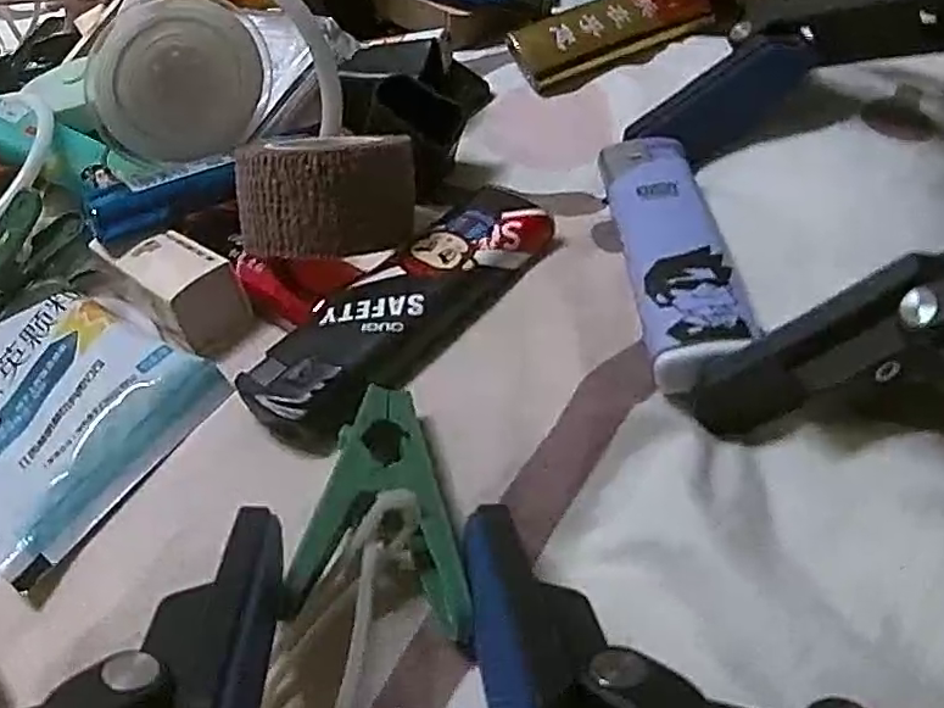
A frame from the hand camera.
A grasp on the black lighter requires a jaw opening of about 24 mm.
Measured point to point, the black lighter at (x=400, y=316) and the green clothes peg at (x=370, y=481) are 41 mm apart.
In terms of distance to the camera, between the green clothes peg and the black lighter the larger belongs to the black lighter.
